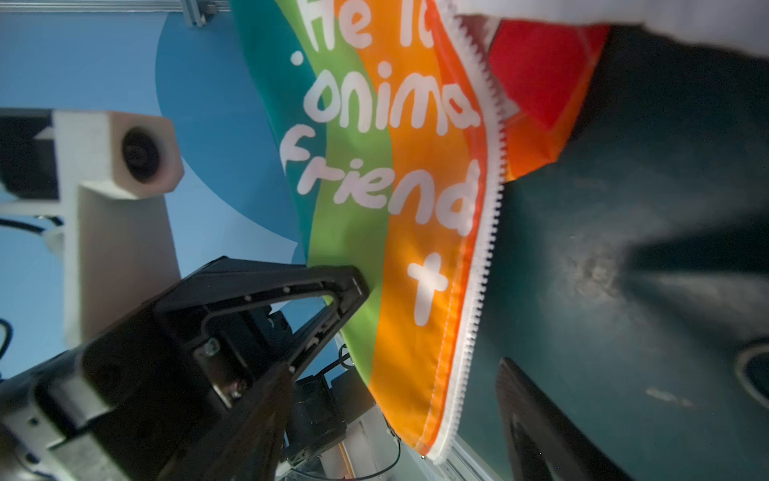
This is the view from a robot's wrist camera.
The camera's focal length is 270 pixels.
Operator: Tell me whether the white zipper teeth located at (471, 55) is left or right of the end effector.
Robot: right
Operator: What advance is still needed to bring the fingertips level with the white zipper teeth located at (471, 55)? Roughly is fine. Say it as you would aloud.
Robot: two inches
Operator: In the wrist-mounted camera's picture, how far above or below the tool's aim does the white zipper teeth located at (471, 55) appear? Roughly is fine. Say it as you would aloud.
Robot: up four inches
